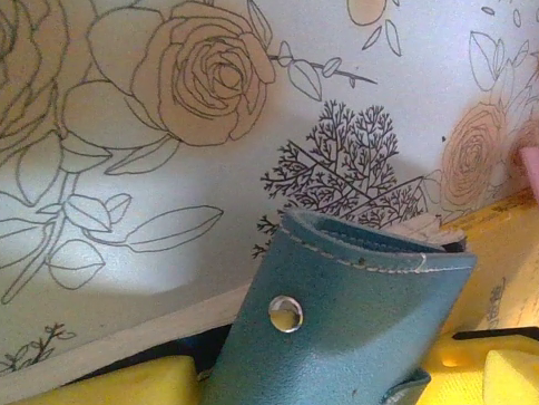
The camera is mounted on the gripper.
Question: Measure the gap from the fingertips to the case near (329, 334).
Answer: 1.4 centimetres

